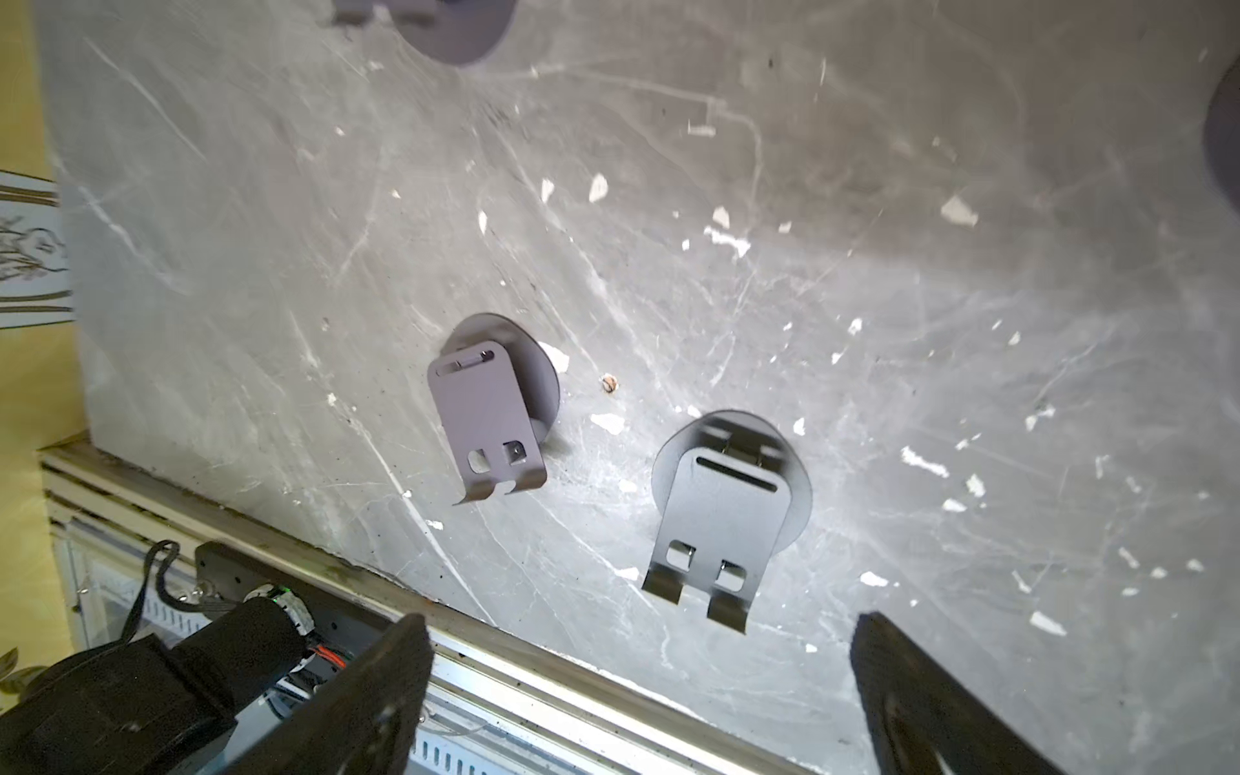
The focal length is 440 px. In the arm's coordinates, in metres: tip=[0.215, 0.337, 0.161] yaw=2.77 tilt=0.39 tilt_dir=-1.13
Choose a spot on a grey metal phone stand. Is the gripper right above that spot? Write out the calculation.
Grey metal phone stand: pixel (730, 480)
Where the gripper would land: (715, 433)
Offset right in the image ~ 0.010 m
Offset up in the image ~ -0.015 m
Image right, in the arm's axes = (cos(yaw), sin(yaw)) = (cos(2.77), sin(2.77)) = (-0.932, 0.363)
Image up, in the arm's axes = (-sin(yaw), cos(yaw)) = (-0.363, -0.932)
Move = offset right * image right + offset up * image up = 0.010 * (-0.932, 0.363) + (-0.015) * (-0.363, -0.932) = (-0.004, 0.018) m
New position = tip + move = (0.215, 0.337) + (-0.004, 0.018) = (0.211, 0.355) m
Length of the move = sqrt((-0.004)**2 + 0.018**2) = 0.018 m
Lined up (within 0.02 m)? 0.018 < 0.02, so yes
